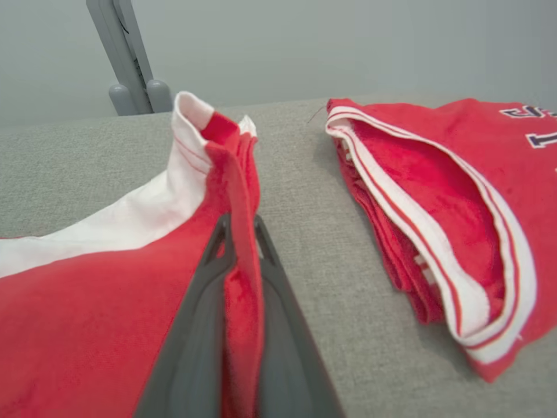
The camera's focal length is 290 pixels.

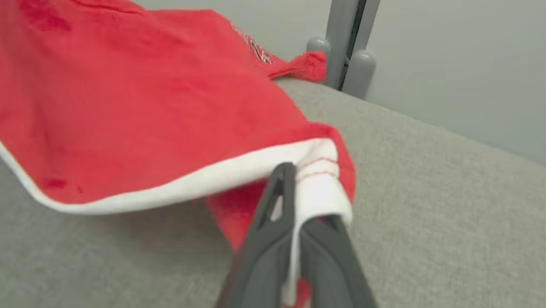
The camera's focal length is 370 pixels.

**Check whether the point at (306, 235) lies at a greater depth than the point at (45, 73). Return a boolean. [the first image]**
False

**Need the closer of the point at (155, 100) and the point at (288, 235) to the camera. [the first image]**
The point at (288, 235).

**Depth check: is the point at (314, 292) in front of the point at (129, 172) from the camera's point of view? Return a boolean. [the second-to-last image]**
True

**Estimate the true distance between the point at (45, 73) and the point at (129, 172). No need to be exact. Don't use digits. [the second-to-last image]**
Forty-two centimetres.

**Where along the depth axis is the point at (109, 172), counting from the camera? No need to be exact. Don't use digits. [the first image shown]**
Twenty-one centimetres.

